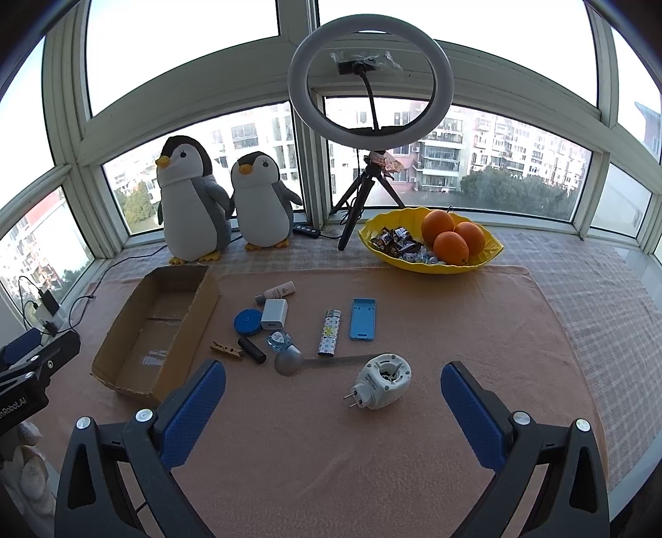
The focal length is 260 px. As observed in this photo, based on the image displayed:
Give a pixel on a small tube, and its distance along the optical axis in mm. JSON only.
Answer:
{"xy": [278, 291], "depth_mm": 436}

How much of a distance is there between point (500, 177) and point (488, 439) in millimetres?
714

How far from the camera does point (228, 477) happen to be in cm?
22.8

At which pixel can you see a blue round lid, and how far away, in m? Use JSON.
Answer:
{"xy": [247, 322], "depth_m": 0.395}

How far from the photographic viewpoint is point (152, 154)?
501 millimetres

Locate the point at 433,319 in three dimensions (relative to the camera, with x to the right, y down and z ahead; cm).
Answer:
(16.4, 5.2, 38.9)

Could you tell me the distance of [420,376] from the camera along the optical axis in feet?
1.05

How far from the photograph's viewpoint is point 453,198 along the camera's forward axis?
1.958ft

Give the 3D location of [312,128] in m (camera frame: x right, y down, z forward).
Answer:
(-0.034, -0.271, 0.375)

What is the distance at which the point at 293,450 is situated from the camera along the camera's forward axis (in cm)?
25.9

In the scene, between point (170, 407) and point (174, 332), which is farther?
point (174, 332)

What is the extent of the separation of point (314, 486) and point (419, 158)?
65.8 cm

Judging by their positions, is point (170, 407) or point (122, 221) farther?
point (122, 221)

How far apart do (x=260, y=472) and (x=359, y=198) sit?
492 millimetres

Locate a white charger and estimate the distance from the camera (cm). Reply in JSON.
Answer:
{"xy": [274, 313], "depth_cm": 39.4}

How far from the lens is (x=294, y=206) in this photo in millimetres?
640

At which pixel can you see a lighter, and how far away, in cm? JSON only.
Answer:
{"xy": [330, 332], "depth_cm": 37.5}

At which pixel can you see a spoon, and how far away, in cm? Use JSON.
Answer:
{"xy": [315, 363], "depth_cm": 34.8}

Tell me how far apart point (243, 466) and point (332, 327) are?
0.24 metres

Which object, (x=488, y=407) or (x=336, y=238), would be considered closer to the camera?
(x=488, y=407)

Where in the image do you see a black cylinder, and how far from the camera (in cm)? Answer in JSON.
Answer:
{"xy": [251, 350], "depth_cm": 35.3}

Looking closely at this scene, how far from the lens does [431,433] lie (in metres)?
0.26

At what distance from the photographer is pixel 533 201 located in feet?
1.86
